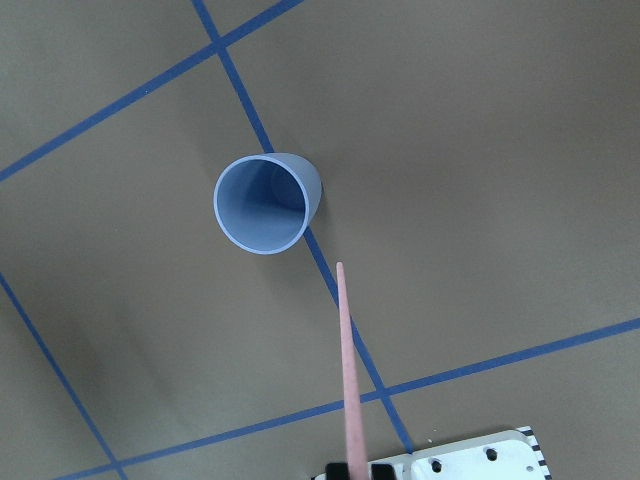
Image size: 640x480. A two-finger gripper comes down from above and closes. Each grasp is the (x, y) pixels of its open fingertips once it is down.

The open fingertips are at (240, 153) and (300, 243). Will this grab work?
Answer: Yes

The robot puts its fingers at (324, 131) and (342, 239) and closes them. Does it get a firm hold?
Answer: No

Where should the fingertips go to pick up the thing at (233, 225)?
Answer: [[241, 152], [301, 242]]

